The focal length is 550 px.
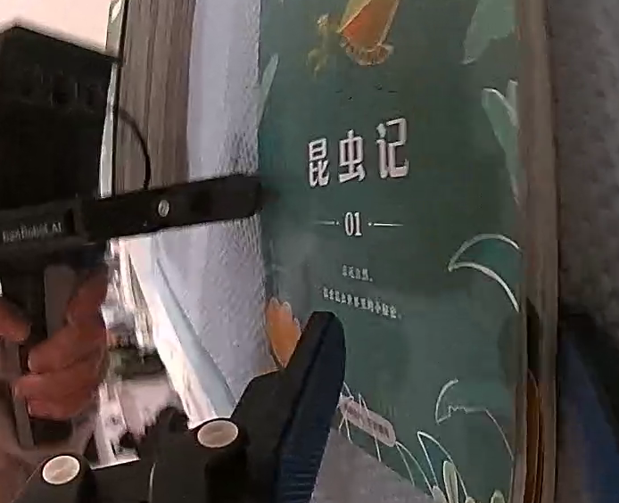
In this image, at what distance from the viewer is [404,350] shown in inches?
5.68

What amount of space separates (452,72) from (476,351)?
64mm

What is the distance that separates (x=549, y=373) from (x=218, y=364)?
0.286 metres

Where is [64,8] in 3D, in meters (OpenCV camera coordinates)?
(-0.812, -0.710, 1.489)

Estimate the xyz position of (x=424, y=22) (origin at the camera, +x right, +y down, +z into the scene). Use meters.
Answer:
(0.028, -0.058, 0.129)

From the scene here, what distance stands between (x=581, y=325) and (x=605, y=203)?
0.025 m

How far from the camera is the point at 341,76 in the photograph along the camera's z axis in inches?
6.70

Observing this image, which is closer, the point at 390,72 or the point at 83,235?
the point at 390,72

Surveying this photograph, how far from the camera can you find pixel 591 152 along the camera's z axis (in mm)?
95

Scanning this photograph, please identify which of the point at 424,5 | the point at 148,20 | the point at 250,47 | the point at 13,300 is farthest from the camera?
the point at 148,20

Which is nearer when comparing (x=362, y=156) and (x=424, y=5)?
(x=424, y=5)

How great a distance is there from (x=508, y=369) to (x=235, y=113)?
0.230 meters

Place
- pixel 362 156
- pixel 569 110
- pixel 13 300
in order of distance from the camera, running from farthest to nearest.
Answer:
pixel 13 300 > pixel 362 156 > pixel 569 110

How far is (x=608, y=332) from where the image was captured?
0.309 ft

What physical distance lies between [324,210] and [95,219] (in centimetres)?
8.5

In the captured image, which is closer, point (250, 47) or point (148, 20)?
point (250, 47)

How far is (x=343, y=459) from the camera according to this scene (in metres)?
0.207

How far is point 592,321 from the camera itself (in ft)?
0.319

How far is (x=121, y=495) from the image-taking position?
0.074 m

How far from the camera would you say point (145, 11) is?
40.0 cm

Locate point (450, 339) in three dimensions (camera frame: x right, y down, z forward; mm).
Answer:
(33, 21, 125)

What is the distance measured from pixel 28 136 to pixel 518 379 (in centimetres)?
21.9

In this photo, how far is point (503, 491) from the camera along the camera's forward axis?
117 millimetres
